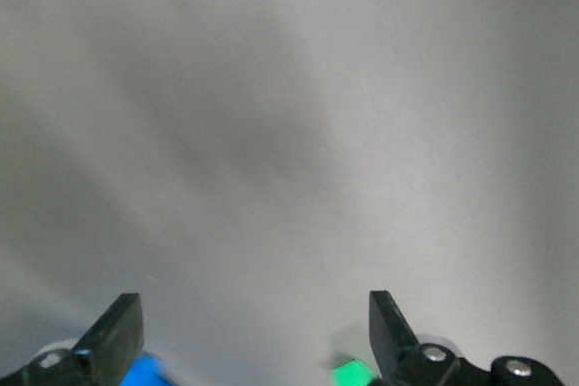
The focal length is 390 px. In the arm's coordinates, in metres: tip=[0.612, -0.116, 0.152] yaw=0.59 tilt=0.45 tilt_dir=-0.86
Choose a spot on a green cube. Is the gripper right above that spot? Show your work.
Green cube: pixel (352, 383)
Where the gripper would land: (254, 148)
Error right in the picture ≈ 0.095 m
Error up in the picture ≈ -0.296 m
Picture right, in the arm's axes = (cos(yaw), sin(yaw)) = (cos(0.59), sin(0.59)) = (0.831, 0.556)
Picture up, in the arm's axes = (-sin(yaw), cos(yaw)) = (-0.556, 0.831)
Move = error right · picture right + error up · picture up = 0.095 · (0.831, 0.556) + (-0.296) · (-0.556, 0.831) = (0.244, -0.193) m
Goal = tip + move = (0.612, -0.116) + (0.244, -0.193) = (0.856, -0.309) m
Distance to move = √(0.244² + (-0.193)²) = 0.311 m
Lined up (within 0.02 m)? 0.311 ≥ 0.02, so no
